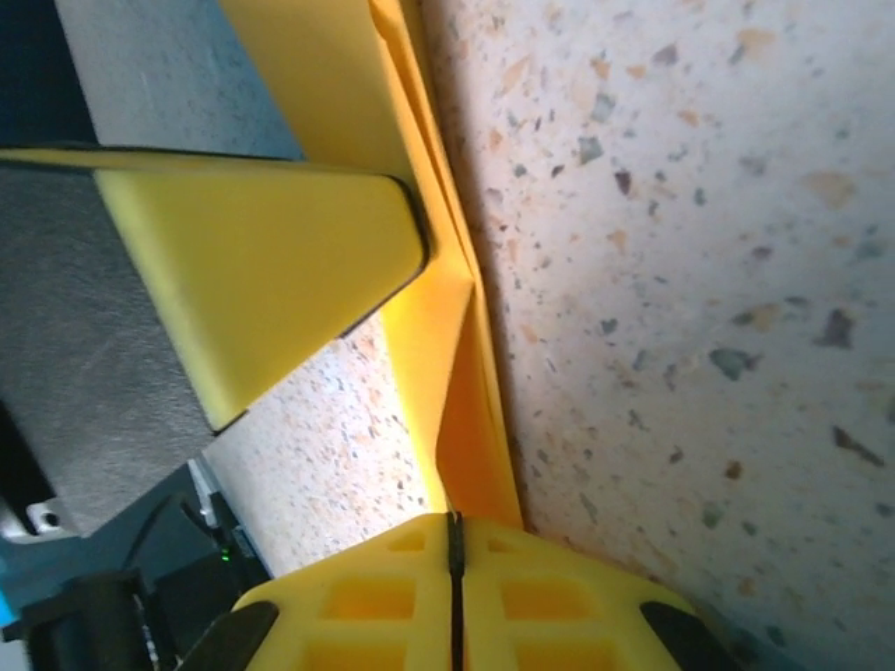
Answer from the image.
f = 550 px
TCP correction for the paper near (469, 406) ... right 0.2 cm; up 2.5 cm
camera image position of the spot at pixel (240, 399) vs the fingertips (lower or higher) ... higher
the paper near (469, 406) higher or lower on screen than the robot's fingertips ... higher
